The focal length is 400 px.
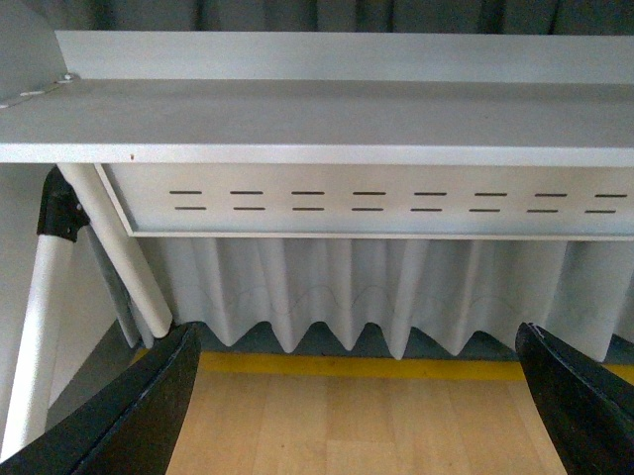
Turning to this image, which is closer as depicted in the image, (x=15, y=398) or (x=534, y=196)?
(x=15, y=398)

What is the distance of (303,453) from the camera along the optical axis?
2.195ft

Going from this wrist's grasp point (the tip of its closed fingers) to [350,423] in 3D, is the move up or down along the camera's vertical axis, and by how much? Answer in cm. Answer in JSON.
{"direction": "down", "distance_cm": 30.7}

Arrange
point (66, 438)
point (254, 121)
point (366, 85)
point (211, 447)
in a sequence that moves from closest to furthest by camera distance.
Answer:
1. point (66, 438)
2. point (254, 121)
3. point (366, 85)
4. point (211, 447)

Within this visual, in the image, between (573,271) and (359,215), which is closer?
(359,215)

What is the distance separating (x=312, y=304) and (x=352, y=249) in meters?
0.149

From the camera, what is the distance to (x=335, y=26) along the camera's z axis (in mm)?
538

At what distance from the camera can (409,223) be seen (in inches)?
22.48

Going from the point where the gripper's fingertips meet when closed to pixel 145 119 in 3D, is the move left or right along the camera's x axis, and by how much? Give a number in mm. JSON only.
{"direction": "left", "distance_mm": 190}

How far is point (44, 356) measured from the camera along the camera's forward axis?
44.7 centimetres

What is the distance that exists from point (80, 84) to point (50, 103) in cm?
7.3

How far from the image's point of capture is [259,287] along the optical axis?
77.1 centimetres

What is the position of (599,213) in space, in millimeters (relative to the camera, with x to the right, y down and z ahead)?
(395, -42, 547)

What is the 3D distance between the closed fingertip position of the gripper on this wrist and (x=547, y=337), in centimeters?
4.5

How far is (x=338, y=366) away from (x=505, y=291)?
0.365 meters

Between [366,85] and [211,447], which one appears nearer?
[366,85]

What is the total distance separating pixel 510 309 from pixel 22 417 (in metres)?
0.755

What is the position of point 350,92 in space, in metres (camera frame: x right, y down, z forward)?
(0.042, -0.190, 0.497)

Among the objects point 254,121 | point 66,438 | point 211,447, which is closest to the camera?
point 66,438

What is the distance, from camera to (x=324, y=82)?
52.2 centimetres

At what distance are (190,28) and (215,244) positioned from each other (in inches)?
13.16

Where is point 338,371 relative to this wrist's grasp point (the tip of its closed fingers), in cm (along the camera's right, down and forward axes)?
(3.6, 24.6, 72.0)

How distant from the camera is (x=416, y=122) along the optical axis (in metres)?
0.410

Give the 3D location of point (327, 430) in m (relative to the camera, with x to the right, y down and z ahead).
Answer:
(0.019, 0.336, 0.705)

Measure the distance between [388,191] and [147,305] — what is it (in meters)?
0.428

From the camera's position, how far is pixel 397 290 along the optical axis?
2.392ft

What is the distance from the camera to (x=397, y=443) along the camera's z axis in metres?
0.683
